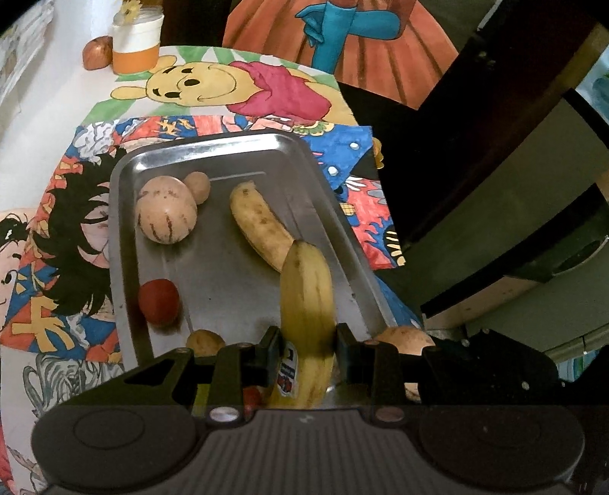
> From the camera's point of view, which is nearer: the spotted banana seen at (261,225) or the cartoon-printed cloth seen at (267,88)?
The spotted banana.
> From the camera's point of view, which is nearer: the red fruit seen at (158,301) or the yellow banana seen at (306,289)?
The yellow banana.
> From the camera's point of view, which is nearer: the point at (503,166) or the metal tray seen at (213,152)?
The metal tray seen at (213,152).
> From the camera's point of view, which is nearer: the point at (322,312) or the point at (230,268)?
The point at (322,312).
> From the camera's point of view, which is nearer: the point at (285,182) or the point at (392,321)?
The point at (392,321).
